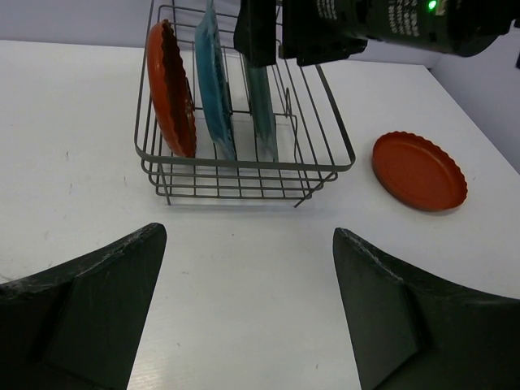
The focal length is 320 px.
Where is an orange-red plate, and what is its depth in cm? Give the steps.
Position in the image: (414, 170)
Endpoints: (376, 143), (461, 203)
Size in pixels = sqrt((461 - 376)**2 + (203 - 143)**2) = 104 px
Real size ~ 17.1 cm
Depth = focal length * real size / size in pixels = 320 * 17.1 / 104 = 52.6 cm
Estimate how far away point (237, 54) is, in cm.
64.2
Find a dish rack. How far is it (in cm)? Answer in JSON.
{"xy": [317, 150], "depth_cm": 53.6}
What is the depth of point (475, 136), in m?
0.679
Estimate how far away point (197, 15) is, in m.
0.579
